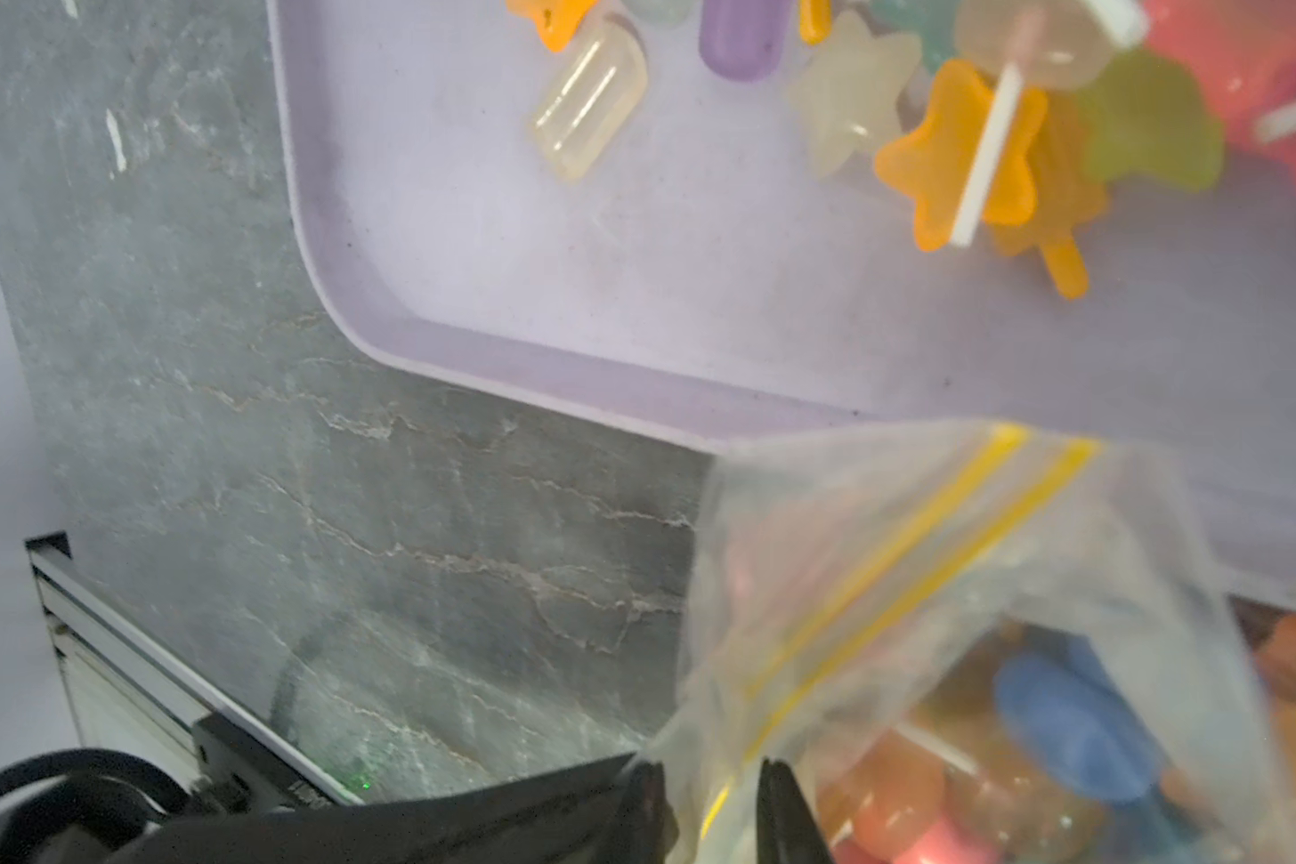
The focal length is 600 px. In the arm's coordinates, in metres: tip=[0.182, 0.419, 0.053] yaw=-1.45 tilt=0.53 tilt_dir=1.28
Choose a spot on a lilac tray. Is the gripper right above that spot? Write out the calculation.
Lilac tray: at (697, 296)
Spot straight below the gripper: (723, 780)
Error right in the picture ≈ -0.022 m
Error up in the picture ≈ 0.072 m
Picture right, in the arm's axes = (cos(yaw), sin(yaw)) = (cos(-1.45), sin(-1.45)) = (0.121, -0.993)
Picture up, in the arm's axes = (-sin(yaw), cos(yaw)) = (0.993, 0.121)
Move = error right · picture right + error up · picture up = -0.022 · (0.121, -0.993) + 0.072 · (0.993, 0.121) = (0.069, 0.031) m
Goal = tip + move = (0.182, 0.419) + (0.069, 0.031) = (0.251, 0.450) m
Distance to move = √(0.069² + 0.031²) = 0.076 m
Lined up (within 0.02 m)? 0.076 ≥ 0.02, so no
